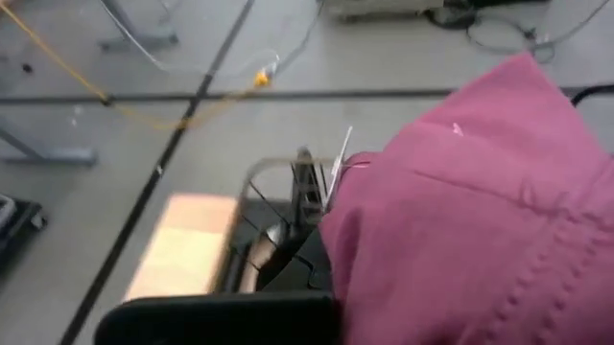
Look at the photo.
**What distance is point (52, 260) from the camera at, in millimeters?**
1358

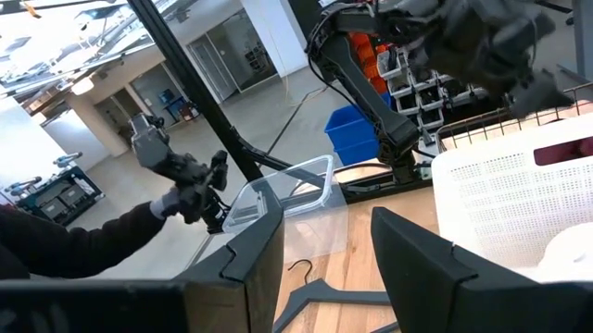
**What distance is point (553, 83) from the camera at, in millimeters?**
356

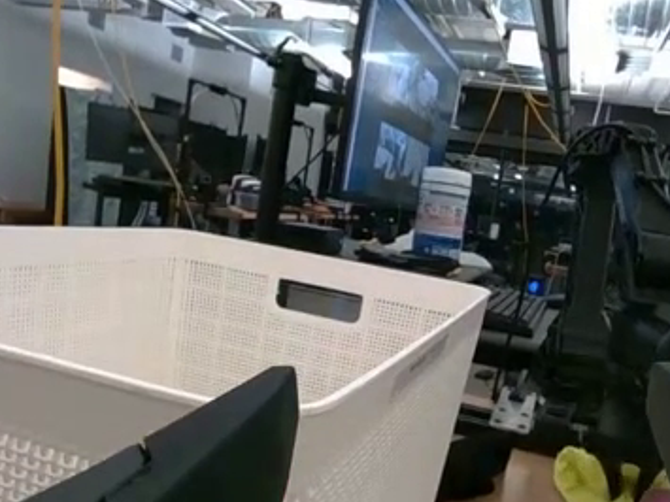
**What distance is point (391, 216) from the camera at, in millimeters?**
1369

